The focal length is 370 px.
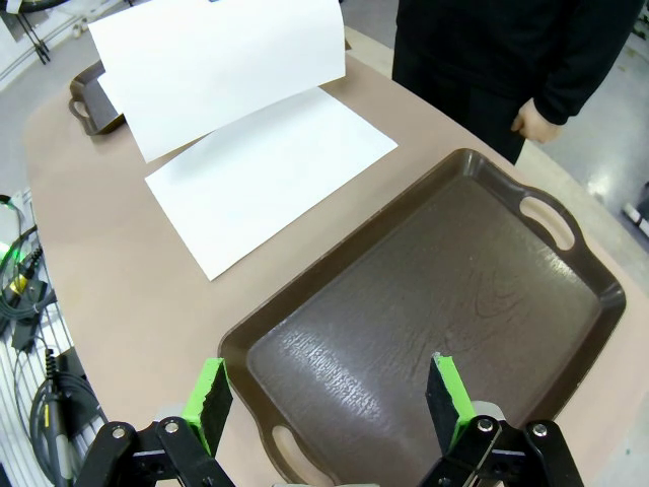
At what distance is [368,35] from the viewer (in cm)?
188.2

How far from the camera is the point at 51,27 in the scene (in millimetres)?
2387

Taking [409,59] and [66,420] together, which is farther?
[409,59]

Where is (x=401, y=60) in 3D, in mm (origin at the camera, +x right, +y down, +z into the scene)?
(182, -430, 723)

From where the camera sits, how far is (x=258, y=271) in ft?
1.399

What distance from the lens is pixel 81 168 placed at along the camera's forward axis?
0.588m

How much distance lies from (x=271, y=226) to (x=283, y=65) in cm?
20.6

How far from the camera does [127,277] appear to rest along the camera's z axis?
467 mm

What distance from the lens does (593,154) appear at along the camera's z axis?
4.520 ft

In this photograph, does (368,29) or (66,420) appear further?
(368,29)

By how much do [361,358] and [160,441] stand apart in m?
0.290

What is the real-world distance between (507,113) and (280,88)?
45.3cm

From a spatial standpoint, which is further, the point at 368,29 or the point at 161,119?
the point at 368,29

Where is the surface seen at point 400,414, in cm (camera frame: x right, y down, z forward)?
(7.8, 15.1, 32.5)

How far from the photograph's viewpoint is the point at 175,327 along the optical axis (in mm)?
419

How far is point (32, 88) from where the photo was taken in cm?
231.3

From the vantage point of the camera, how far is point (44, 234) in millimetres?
542

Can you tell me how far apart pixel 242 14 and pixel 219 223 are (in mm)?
264

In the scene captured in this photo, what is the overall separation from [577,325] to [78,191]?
0.771 metres

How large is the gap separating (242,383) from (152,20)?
0.402m

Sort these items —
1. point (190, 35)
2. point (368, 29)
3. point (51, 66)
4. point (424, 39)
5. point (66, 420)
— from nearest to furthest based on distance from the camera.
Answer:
point (190, 35)
point (66, 420)
point (424, 39)
point (368, 29)
point (51, 66)

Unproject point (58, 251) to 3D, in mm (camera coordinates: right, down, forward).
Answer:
(-440, -8, 520)

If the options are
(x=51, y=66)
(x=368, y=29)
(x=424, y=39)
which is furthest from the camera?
(x=51, y=66)
